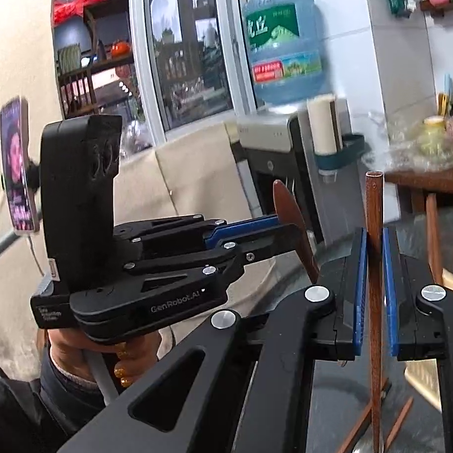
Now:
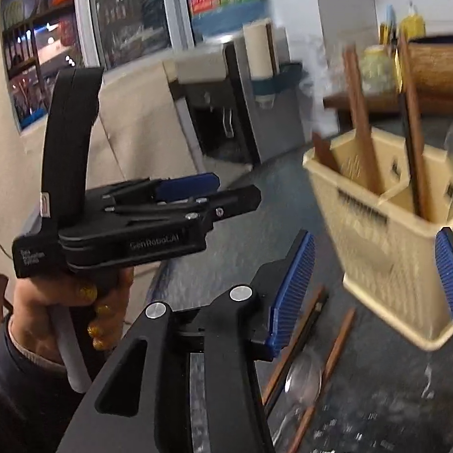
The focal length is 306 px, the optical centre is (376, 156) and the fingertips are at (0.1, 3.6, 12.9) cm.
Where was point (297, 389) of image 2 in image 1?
out of view
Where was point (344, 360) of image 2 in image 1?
[402, 434]
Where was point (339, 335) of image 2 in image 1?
[399, 417]
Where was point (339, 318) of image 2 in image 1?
[400, 404]
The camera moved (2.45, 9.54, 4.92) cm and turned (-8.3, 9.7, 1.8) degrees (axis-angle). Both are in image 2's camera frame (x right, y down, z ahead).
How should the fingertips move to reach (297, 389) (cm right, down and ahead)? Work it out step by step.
Same point in image 1: out of view, so can't triangulate
Depth: about 19.9 cm
Right of the camera: about -6.8 cm
Down from the camera: about 20.0 cm
Offset = (right, down, depth) - fingertips = (-6.8, 20.0, 19.9) - (0.1, 3.6, 12.9) = (-6.9, 16.4, 7.0) cm
Would closing now pinch that exact spot? no
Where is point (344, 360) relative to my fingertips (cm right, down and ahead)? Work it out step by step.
Same point in image 1: (402, 434)
Lens distortion: too large to triangulate
Depth: about 23.2 cm
Right of the camera: about -2.9 cm
Down from the camera: about 18.6 cm
Offset = (right, down, depth) - fingertips = (-2.9, 18.6, 23.2) - (0.1, 3.6, 12.9) = (-3.0, 15.0, 10.3) cm
Would closing now pinch that exact spot? no
